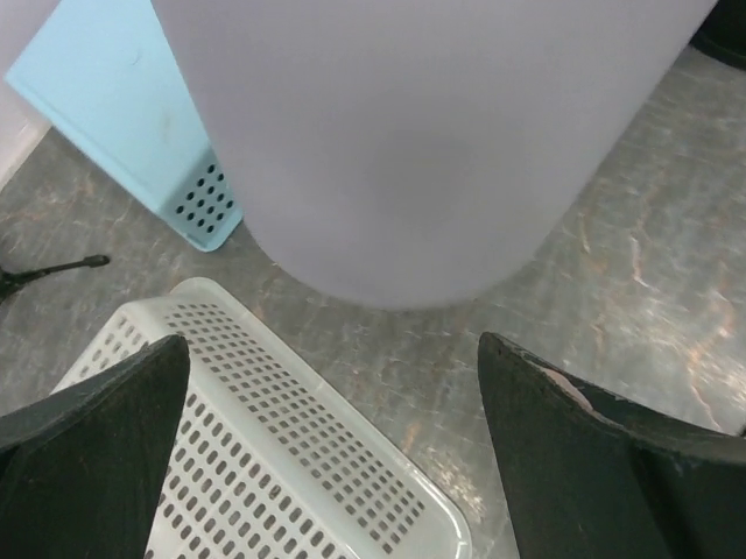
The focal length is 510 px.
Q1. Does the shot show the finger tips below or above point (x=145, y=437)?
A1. above

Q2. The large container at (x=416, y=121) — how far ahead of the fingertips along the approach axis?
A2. about 5.6 centimetres

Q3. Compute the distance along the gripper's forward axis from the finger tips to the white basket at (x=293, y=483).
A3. about 2.1 centimetres

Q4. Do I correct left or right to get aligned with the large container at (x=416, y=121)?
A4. right

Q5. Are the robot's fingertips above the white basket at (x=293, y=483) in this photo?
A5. yep

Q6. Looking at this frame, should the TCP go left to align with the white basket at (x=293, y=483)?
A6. yep

